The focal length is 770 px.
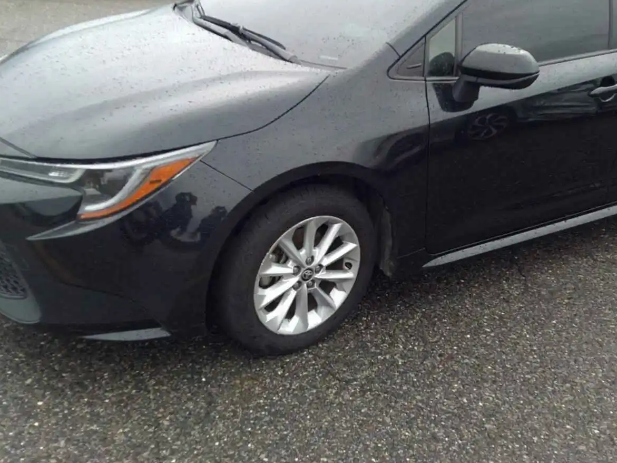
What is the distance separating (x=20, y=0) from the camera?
31.6 feet

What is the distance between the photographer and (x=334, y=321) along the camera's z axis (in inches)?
122

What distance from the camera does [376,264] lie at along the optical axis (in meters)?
3.34

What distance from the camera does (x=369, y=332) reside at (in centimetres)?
322

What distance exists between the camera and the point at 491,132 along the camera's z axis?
3156mm

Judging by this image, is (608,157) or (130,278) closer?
(130,278)

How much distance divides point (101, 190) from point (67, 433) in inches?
31.0

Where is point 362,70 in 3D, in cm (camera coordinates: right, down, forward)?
(21, -62, 292)

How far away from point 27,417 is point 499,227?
2.04 metres

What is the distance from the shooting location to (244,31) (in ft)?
11.0

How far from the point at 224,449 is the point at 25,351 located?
2.89 ft

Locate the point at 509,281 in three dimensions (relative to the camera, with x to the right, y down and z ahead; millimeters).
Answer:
(962, 241, 3672)

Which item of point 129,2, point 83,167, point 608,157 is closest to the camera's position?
point 83,167

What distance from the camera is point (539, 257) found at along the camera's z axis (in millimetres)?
3930

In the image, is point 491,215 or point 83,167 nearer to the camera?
point 83,167

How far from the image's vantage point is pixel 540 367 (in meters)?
3.05

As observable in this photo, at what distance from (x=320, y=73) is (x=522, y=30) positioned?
985 mm

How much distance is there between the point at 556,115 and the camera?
3325 mm

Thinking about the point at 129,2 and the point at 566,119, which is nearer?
the point at 566,119

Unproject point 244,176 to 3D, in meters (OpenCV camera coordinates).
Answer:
(-0.21, -0.19, 2.61)

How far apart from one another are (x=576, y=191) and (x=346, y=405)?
1631mm

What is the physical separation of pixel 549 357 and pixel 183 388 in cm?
144

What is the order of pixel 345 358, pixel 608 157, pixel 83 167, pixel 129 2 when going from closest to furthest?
pixel 83 167
pixel 345 358
pixel 608 157
pixel 129 2
